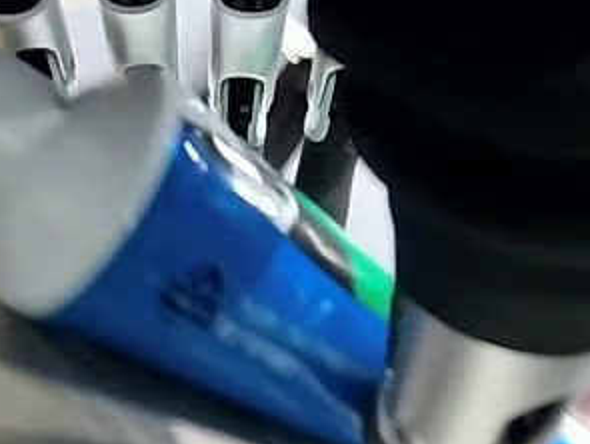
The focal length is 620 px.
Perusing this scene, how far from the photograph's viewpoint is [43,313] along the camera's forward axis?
0.115 m

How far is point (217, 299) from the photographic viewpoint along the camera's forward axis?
0.403 ft

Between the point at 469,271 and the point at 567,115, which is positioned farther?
the point at 469,271

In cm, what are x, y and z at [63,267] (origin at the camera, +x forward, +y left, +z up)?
(11.2, 4.3, -0.8)

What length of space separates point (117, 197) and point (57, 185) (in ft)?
0.044

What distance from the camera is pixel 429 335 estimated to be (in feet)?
0.310

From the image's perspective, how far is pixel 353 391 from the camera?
139 mm

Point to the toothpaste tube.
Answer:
[213, 277]

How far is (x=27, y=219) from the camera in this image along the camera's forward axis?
0.115 metres

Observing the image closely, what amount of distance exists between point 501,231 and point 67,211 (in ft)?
0.262

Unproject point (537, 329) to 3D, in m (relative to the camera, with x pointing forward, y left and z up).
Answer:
(0.082, -0.029, -0.013)

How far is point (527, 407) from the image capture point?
0.101m

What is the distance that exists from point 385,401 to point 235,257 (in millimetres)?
39

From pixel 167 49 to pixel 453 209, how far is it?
12.3 cm

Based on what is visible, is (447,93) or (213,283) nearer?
(447,93)

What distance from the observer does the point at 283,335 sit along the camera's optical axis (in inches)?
5.11

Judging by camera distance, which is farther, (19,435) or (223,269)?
(223,269)

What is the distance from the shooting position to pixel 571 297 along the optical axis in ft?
0.248
